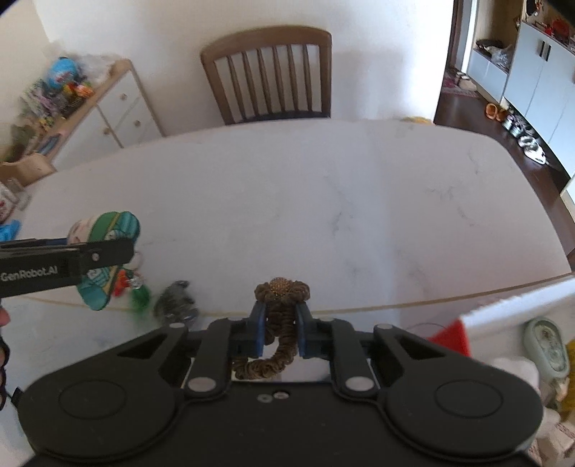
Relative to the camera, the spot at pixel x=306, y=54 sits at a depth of 75.8 cm.
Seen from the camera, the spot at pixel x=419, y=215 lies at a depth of 27.5 cm.
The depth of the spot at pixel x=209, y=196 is 32.6 cm.
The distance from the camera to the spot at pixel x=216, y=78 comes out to 79.3 cm.
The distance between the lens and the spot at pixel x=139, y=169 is 38.3 cm.
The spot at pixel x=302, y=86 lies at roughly 87.5 cm from the camera.
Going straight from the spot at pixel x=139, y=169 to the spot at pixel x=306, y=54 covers 73.4 cm.
